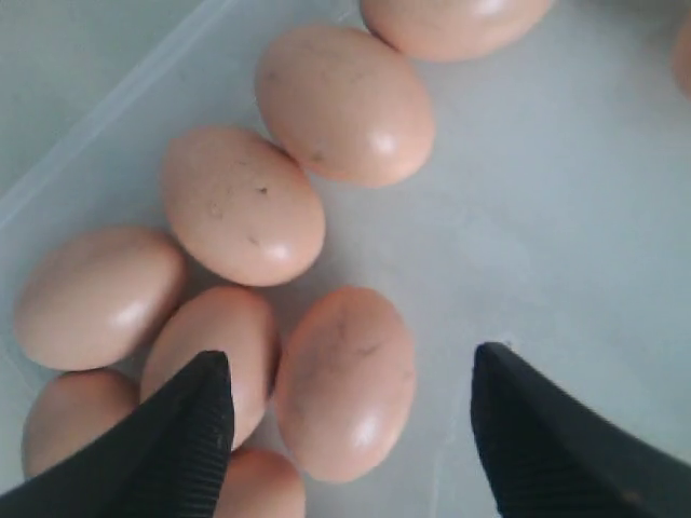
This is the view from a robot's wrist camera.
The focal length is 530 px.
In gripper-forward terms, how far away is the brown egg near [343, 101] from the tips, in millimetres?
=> about 53 millimetres
